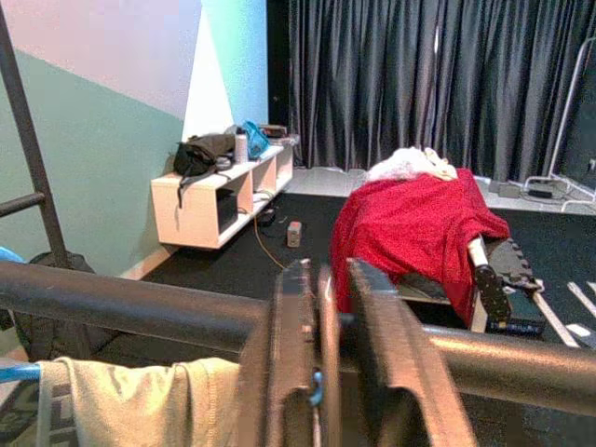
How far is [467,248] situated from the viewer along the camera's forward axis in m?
1.18

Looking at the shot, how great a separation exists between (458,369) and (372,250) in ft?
3.87

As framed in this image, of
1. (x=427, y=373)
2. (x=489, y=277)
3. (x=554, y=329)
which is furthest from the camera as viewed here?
(x=554, y=329)

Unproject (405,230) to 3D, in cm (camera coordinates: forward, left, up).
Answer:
(128.7, -36.3, -4.2)

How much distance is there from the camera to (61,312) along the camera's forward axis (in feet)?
0.40

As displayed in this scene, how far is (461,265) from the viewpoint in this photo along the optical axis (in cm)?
116.3

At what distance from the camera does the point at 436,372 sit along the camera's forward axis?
0.07m

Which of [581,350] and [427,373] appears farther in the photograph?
[581,350]

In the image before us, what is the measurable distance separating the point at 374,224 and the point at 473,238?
1.038 ft

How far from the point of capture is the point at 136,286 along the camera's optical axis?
0.12m

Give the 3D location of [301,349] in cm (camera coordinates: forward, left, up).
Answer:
(7.0, 0.0, -2.4)

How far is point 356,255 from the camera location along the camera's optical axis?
4.176 ft

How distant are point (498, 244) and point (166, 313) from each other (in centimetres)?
138.5

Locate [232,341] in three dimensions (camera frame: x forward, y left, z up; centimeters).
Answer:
(10.6, 1.9, -3.5)

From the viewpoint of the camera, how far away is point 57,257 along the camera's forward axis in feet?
2.02

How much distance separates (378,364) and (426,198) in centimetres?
147.9

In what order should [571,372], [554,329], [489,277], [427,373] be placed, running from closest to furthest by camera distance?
[427,373] → [571,372] → [489,277] → [554,329]

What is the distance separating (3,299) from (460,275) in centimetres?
119.9

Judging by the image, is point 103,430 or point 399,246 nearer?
point 103,430

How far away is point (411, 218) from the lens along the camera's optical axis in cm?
134.8

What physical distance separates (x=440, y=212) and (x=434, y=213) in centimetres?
2.5

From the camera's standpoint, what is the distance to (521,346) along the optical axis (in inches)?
3.90

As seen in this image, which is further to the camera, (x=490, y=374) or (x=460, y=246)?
(x=460, y=246)
